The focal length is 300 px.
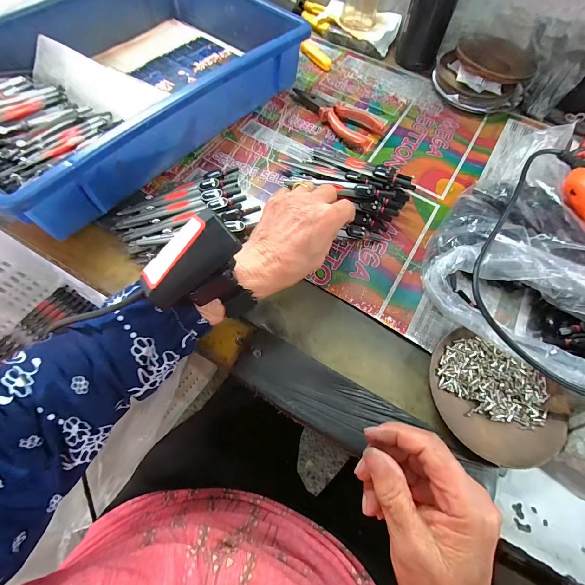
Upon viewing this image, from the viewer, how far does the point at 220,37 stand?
0.50 meters

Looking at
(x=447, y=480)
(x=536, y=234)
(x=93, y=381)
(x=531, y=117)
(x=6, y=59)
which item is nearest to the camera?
(x=447, y=480)

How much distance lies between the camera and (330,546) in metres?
0.30

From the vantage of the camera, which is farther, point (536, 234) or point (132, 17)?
point (132, 17)

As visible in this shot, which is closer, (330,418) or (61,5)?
(330,418)

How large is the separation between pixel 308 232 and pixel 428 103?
0.37 m

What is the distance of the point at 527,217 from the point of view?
33.5 centimetres

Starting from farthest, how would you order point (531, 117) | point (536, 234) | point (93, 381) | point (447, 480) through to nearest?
point (531, 117), point (536, 234), point (93, 381), point (447, 480)

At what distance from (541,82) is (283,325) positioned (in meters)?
0.53

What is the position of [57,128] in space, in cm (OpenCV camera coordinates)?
(-25.4, -17.7, 32.3)

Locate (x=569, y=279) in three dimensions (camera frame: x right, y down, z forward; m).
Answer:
(0.267, -0.012, 0.288)

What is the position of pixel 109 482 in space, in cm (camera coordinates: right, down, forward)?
(-25.3, 26.2, 41.4)

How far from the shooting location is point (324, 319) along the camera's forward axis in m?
0.29

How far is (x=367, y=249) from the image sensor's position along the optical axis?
0.34 metres

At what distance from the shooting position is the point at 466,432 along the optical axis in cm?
25.0

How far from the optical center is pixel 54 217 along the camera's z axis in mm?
284

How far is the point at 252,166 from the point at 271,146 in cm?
4.7

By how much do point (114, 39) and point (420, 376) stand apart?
0.64 m

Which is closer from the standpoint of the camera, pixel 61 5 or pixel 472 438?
pixel 472 438

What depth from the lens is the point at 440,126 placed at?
435 millimetres

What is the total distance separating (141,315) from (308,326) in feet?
0.48

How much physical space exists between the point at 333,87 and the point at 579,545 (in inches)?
22.84

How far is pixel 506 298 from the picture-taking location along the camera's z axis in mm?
318
